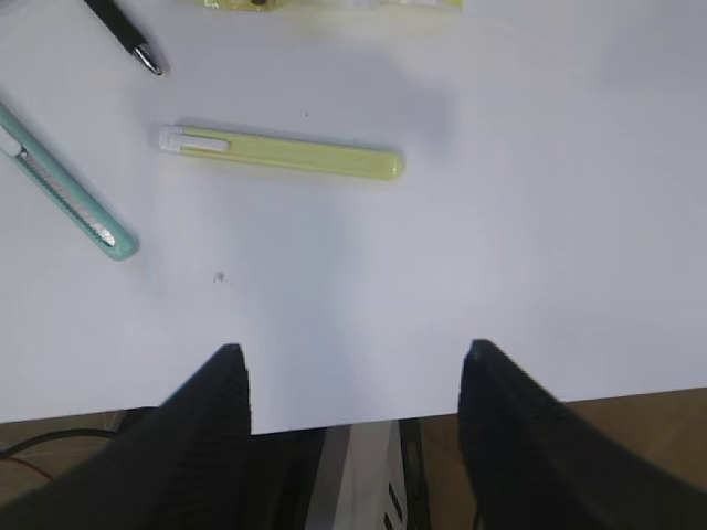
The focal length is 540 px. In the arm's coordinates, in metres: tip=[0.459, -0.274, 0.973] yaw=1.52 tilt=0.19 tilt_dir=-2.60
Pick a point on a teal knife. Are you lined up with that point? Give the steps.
Teal knife: pixel (66, 188)
Where the gripper would land: (379, 202)
Error right in the picture ≈ -0.171 m
Error up in the picture ≈ 0.005 m
Picture right, in the arm's axes = (cos(yaw), sin(yaw)) = (cos(1.52), sin(1.52)) = (0.051, 0.999)
Picture up, in the arm's axes = (-sin(yaw), cos(yaw)) = (-0.999, 0.051)
Move = error right · picture right + error up · picture up = -0.171 · (0.051, 0.999) + 0.005 · (-0.999, 0.051) = (-0.014, -0.171) m
Target = tip + move = (0.459, -0.274) + (-0.014, -0.171) = (0.445, -0.445) m
Length of the move = √((-0.014)² + (-0.171)²) = 0.172 m
Lined up (within 0.02 m)? 0.172 ≥ 0.02, so no
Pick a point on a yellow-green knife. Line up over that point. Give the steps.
Yellow-green knife: pixel (285, 155)
Where the gripper would land: (379, 202)
Error right in the picture ≈ -0.050 m
Error up in the picture ≈ 0.025 m
Picture right, in the arm's axes = (cos(yaw), sin(yaw)) = (cos(1.52), sin(1.52)) = (0.051, 0.999)
Picture up, in the arm's axes = (-sin(yaw), cos(yaw)) = (-0.999, 0.051)
Move = error right · picture right + error up · picture up = -0.050 · (0.051, 0.999) + 0.025 · (-0.999, 0.051) = (-0.028, -0.049) m
Target = tip + move = (0.459, -0.274) + (-0.028, -0.049) = (0.431, -0.323) m
Length of the move = √((-0.028)² + (-0.049)²) = 0.056 m
Lined up already (within 0.02 m)? 0.056 ≥ 0.02, so no
